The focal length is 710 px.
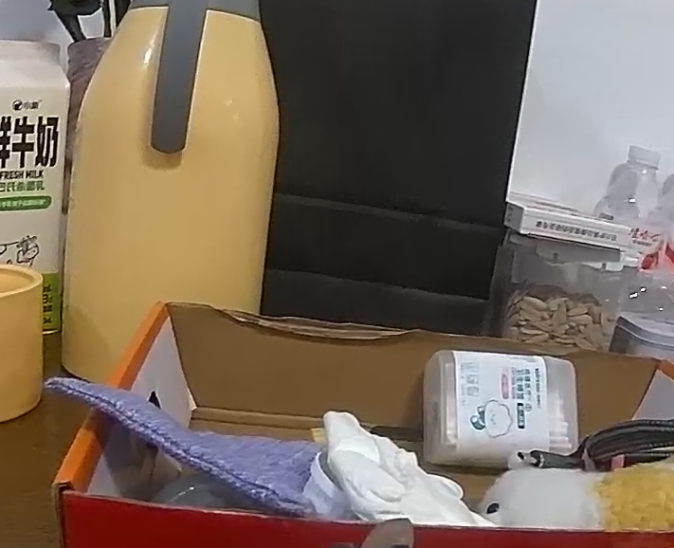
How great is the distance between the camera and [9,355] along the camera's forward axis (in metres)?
0.376

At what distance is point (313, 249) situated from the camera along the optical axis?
0.584 m

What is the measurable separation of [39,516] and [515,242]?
0.424m

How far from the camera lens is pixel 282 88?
57.0 cm

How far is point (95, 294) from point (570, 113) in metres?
0.494

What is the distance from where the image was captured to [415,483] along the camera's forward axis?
252 millimetres

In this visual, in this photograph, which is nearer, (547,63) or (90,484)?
(90,484)

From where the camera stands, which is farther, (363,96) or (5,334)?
(363,96)

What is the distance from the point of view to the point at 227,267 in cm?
45.4

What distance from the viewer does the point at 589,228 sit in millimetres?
544

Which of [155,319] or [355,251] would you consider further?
[355,251]

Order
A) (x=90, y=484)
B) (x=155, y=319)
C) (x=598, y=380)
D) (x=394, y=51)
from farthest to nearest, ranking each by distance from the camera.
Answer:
(x=394, y=51), (x=598, y=380), (x=155, y=319), (x=90, y=484)

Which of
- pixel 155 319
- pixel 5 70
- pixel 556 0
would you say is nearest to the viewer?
pixel 155 319

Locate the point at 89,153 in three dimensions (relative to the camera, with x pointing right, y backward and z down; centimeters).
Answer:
(-15.7, -43.0, -8.1)

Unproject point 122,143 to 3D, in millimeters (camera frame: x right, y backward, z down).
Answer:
(-130, -416, -82)

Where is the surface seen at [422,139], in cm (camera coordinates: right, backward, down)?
(6.8, -57.1, -11.1)

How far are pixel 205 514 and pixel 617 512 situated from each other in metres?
0.153

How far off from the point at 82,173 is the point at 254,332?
0.156 meters

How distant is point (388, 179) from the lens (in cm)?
57.7

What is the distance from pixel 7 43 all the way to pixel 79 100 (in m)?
0.080

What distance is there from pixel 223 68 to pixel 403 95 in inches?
7.34

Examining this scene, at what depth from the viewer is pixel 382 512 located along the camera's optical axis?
0.218 metres

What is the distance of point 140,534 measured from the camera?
186mm
